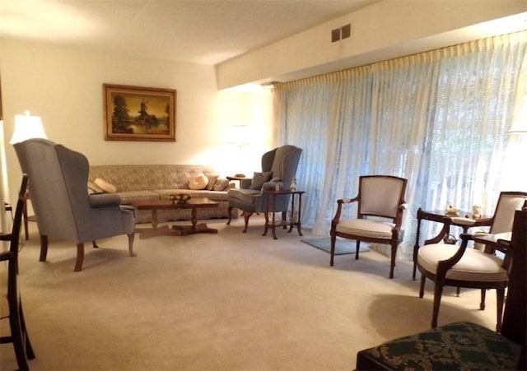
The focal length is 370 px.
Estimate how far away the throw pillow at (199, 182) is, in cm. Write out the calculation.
Edge pixels: (188, 182), (208, 182)
Actual span ~ 34.7 cm
Apparent span = 208 - 188 = 20 px
Depth = focal length * actual span / apparent span = 370 * 34.7 / 20 = 642.0 cm
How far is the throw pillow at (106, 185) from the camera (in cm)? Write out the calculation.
Edge pixels: (93, 180), (116, 192)
Actual span ~ 37.4 cm
Apparent span = sqrt((116 - 93)**2 + (192 - 180)**2) = 26 px
Depth = focal length * actual span / apparent span = 370 * 37.4 / 26 = 532.2 cm
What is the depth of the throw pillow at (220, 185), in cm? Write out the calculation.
Edge pixels: (213, 185), (229, 185)
Actual span ~ 26.6 cm
Apparent span = 229 - 213 = 16 px
Depth = focal length * actual span / apparent span = 370 * 26.6 / 16 = 615.1 cm
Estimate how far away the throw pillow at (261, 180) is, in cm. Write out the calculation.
Edge pixels: (249, 189), (271, 171)
Actual span ~ 42.6 cm
Apparent span = sqrt((271 - 249)**2 + (189 - 171)**2) = 28 px
Depth = focal length * actual span / apparent span = 370 * 42.6 / 28 = 562.9 cm
